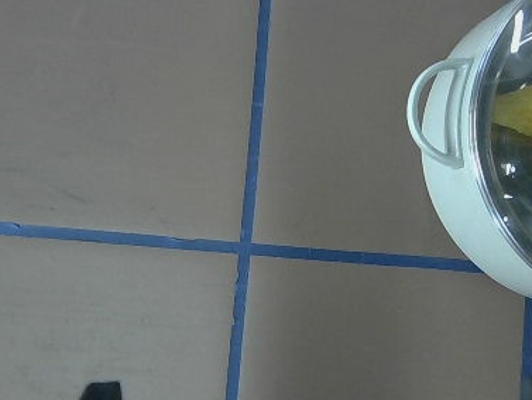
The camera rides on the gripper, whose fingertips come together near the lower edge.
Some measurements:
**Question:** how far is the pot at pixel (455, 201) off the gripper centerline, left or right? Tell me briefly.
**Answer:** 12.3 centimeters right, approximately.

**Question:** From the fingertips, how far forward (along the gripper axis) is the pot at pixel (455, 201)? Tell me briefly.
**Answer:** 30.8 centimeters from the fingertips.

